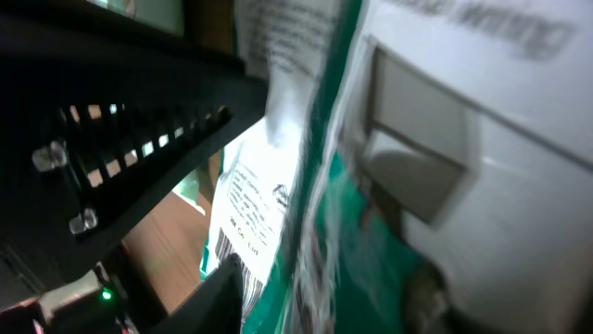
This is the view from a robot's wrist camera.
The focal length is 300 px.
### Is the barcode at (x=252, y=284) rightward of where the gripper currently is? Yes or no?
no

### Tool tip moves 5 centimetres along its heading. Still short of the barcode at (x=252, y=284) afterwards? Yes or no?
no

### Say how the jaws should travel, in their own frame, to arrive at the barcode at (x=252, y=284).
left: 1.7 centimetres, down: 2.4 centimetres and forward: 2.0 centimetres

